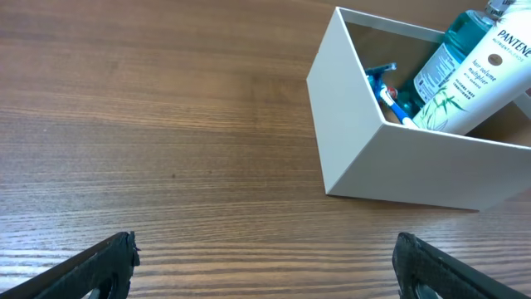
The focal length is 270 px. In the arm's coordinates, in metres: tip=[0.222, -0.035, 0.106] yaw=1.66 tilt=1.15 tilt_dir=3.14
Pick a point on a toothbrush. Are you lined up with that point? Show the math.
Toothbrush: pixel (384, 95)
Going straight down, the gripper lands: below the picture
Offset right in the picture ≈ 0.148 m
Offset up in the picture ≈ 0.204 m
Picture right, in the arm's axes = (cos(yaw), sin(yaw)) = (cos(1.66), sin(1.66)) = (-0.089, 0.996)
Picture up, in the arm's axes = (-sin(yaw), cos(yaw)) = (-0.996, -0.089)
Move = offset right × picture right + offset up × picture up = 0.148 × (-0.089, 0.996) + 0.204 × (-0.996, -0.089) = (-0.216, 0.129) m
Goal = tip + move = (0.222, -0.035) + (-0.216, 0.129) = (0.006, 0.094) m
Length of the move = √((-0.216)² + 0.129²) = 0.252 m
Lined up (within 0.02 m)? 0.252 ≥ 0.02, so no
